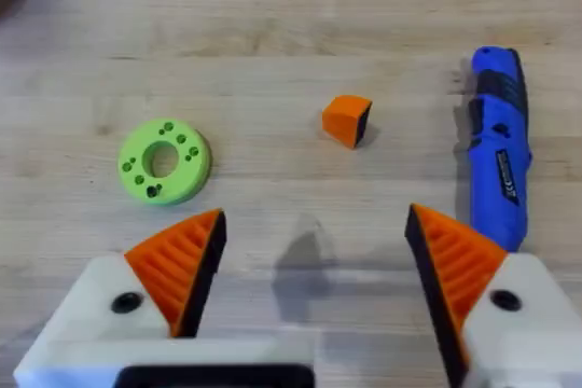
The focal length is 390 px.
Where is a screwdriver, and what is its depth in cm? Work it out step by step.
Location: (498, 146)
Endpoints: (469, 149), (528, 148)
Apparent size = √((528 - 469)² + (149 - 148)²) = 59 px
Physical size ≈ 5.2 cm
Distance from the camera = focal length · physical size / apparent size = 390 · 5.2 / 59 = 34.4 cm
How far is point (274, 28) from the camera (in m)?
0.437
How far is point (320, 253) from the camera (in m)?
0.391
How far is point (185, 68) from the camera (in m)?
0.433
